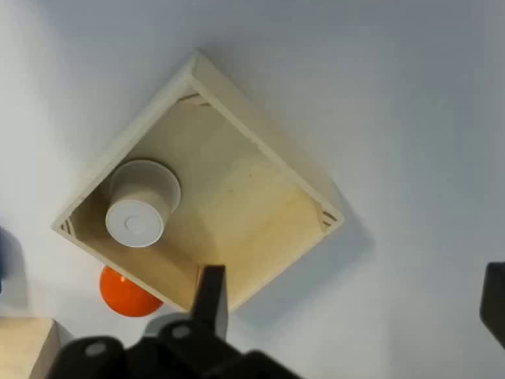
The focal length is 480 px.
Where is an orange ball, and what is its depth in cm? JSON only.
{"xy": [129, 294], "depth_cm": 34.9}
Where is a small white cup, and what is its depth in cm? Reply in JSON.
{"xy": [143, 194], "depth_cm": 30.2}
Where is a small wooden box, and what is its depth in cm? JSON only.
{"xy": [251, 200], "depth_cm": 35.8}
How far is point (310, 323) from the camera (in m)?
0.440
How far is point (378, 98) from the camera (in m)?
0.327
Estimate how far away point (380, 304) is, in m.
0.432
